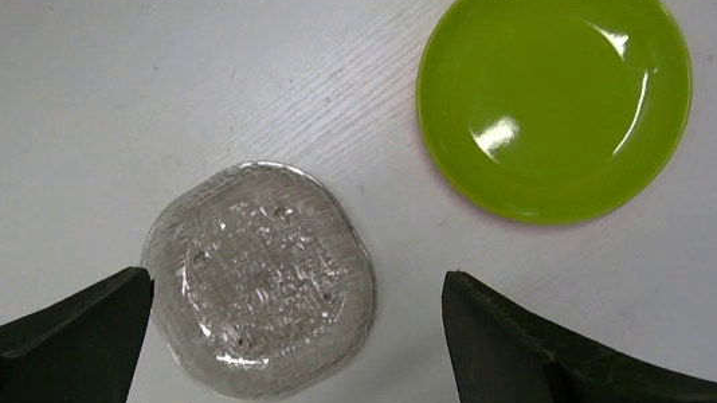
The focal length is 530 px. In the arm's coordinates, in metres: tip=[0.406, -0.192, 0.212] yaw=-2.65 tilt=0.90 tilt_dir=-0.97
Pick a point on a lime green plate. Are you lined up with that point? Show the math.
Lime green plate: at (556, 75)
Spot straight below the gripper: (345, 250)
Gap right in the image: about 0.126 m
Gap up in the image: about 0.106 m
Image right, in the arm's axes = (cos(yaw), sin(yaw)) = (cos(-2.65), sin(-2.65)) = (-0.882, -0.472)
Image up, in the arm's axes = (-sin(yaw), cos(yaw)) = (0.472, -0.882)
Move = gap right * image right + gap up * image up = 0.126 * (-0.882, -0.472) + 0.106 * (0.472, -0.882) = (-0.061, -0.153) m
Target = tip + move = (0.406, -0.192) + (-0.061, -0.153) = (0.345, -0.345) m
Length of the move = sqrt((-0.061)^2 + (-0.153)^2) = 0.165 m
Lined up (within 0.02 m)? 0.165 >= 0.02, so no
